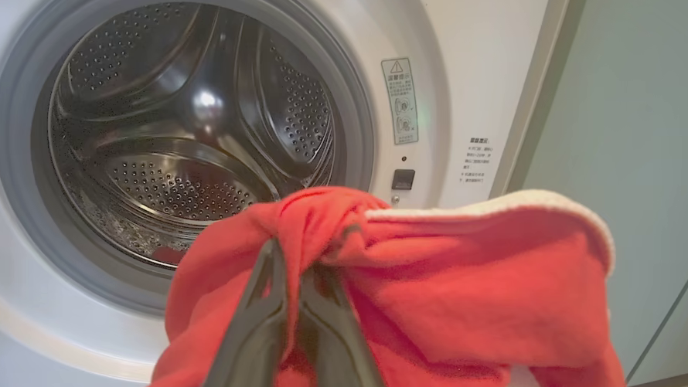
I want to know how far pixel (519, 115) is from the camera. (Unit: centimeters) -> Around 38.8 cm
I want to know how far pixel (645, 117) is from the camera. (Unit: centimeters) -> Around 45.2 cm
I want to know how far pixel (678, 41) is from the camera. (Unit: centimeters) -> Around 42.5 cm
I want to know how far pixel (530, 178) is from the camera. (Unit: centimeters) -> Around 43.1 cm
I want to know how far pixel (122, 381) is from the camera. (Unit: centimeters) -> Around 38.6 cm
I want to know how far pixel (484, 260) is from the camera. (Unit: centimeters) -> Around 10.0 cm
